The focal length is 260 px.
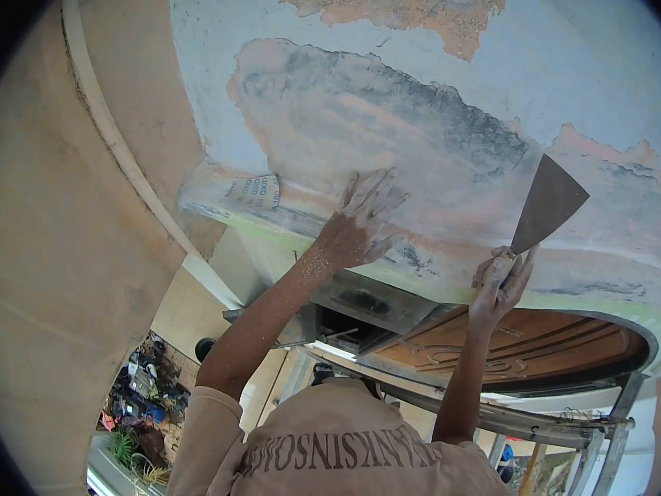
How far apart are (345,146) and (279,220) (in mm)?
164

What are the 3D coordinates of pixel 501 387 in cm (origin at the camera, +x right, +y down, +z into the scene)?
(175.8, 144.6, 190.1)

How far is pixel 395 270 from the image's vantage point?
38.9 cm

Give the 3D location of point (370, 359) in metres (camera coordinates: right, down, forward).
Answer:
(0.394, 1.127, 2.366)

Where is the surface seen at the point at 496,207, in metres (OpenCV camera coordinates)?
(0.233, -0.060, 0.302)

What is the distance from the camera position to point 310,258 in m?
0.360

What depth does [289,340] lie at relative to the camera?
2.556 meters

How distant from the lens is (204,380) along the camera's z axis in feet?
0.849

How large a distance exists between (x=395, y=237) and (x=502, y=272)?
0.156 meters

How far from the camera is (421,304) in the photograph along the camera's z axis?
2.248ft

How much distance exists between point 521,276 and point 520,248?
0.033 meters

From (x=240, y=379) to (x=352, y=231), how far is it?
9.89 inches

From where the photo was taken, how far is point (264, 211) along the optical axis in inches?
16.55

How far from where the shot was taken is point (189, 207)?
1.441ft

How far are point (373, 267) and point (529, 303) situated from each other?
259 millimetres

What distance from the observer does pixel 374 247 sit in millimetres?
355

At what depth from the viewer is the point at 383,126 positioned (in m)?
0.280
